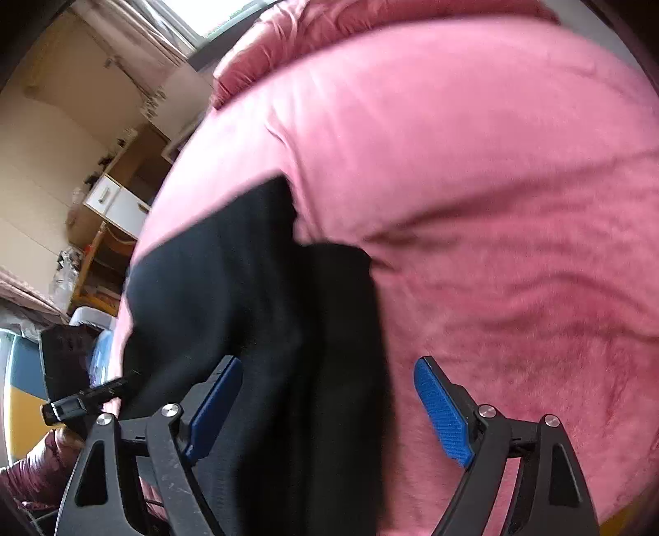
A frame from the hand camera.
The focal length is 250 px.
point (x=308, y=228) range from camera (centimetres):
18.3
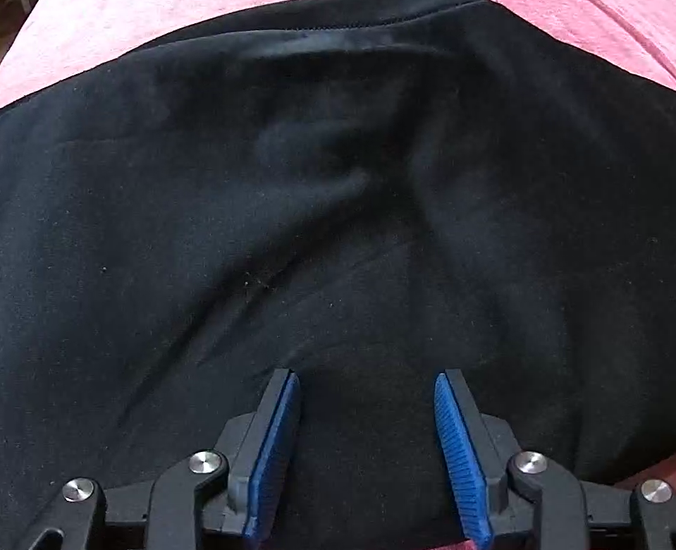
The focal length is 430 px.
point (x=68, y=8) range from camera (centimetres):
25.4
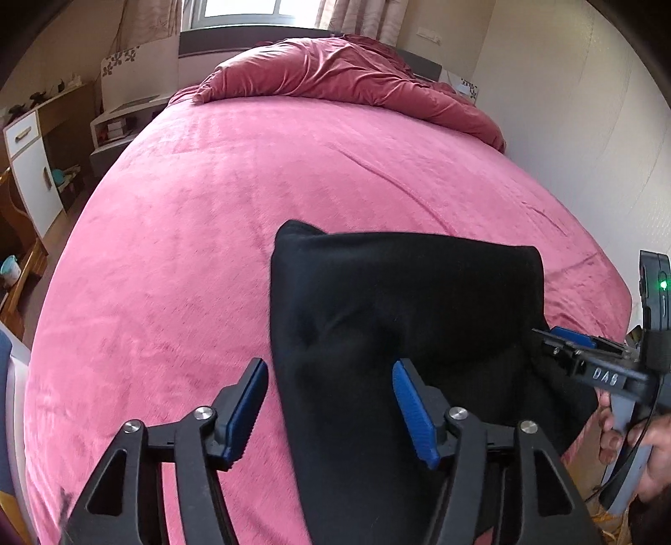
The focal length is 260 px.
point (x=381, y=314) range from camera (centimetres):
16.0
